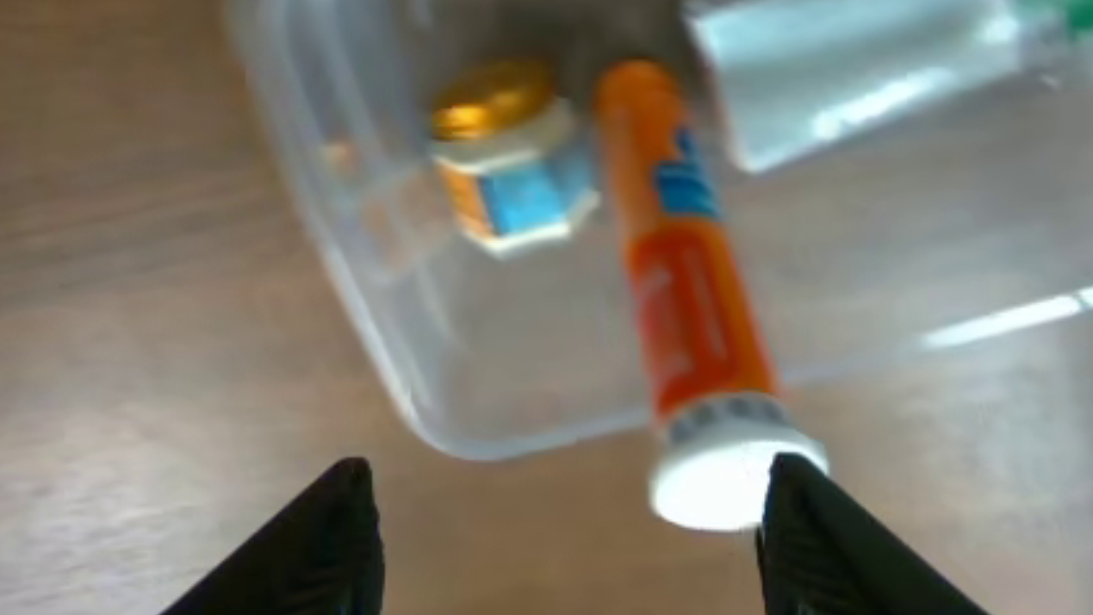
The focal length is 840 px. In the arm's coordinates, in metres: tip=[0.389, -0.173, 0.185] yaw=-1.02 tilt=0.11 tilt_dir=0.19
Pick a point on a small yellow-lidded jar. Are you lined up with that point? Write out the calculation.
Small yellow-lidded jar: pixel (497, 161)
Where the gripper would land: (554, 136)
Offset right in the picture ≈ -0.015 m
Offset up in the picture ≈ -0.006 m
Picture right, in the arm's axes = (cos(yaw), sin(yaw)) = (cos(-1.02), sin(-1.02)) = (0.523, -0.852)
Picture up, in the arm's axes = (-sin(yaw), cos(yaw)) = (0.852, 0.523)
Move = offset right * picture right + offset up * picture up = -0.015 * (0.523, -0.852) + (-0.006) * (0.852, 0.523) = (-0.013, 0.010) m
New position = tip + move = (0.389, -0.173) + (-0.013, 0.010) = (0.376, -0.163) m
Length of the move = sqrt((-0.013)^2 + 0.010^2) = 0.016 m
Lined up (within 0.02 m)? 0.016 < 0.02, so yes
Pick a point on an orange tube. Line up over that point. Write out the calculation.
Orange tube: pixel (686, 277)
Where the gripper would land: (554, 136)
Offset right in the picture ≈ 0.030 m
Offset up in the picture ≈ -0.017 m
Picture right, in the arm's axes = (cos(yaw), sin(yaw)) = (cos(-1.02), sin(-1.02)) = (0.523, -0.852)
Picture up, in the arm's axes = (-sin(yaw), cos(yaw)) = (0.852, 0.523)
Move = offset right * picture right + offset up * picture up = 0.030 * (0.523, -0.852) + (-0.017) * (0.852, 0.523) = (0.001, -0.034) m
New position = tip + move = (0.389, -0.173) + (0.001, -0.034) = (0.390, -0.207) m
Length of the move = sqrt(0.001^2 + (-0.034)^2) = 0.034 m
Lined up already (within 0.02 m)? 0.034 >= 0.02, so no
